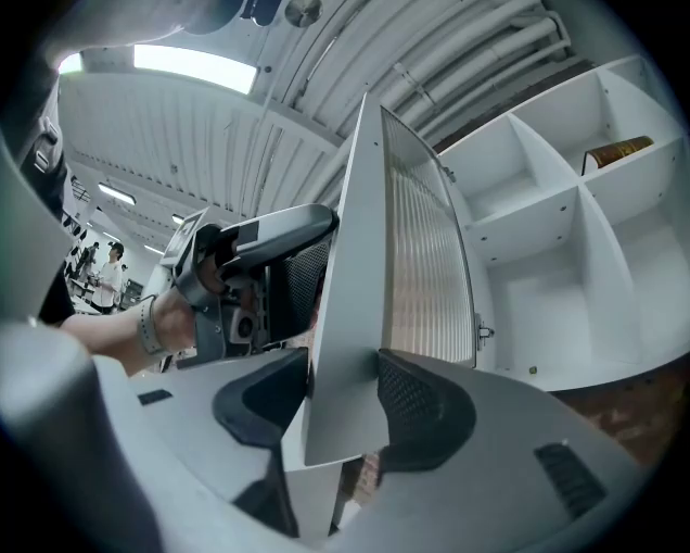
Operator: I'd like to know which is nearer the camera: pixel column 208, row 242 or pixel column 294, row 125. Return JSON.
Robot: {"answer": "pixel column 208, row 242"}
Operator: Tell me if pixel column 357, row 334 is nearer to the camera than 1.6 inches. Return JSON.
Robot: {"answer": false}
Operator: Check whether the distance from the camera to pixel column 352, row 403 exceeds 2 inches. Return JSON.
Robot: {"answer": true}
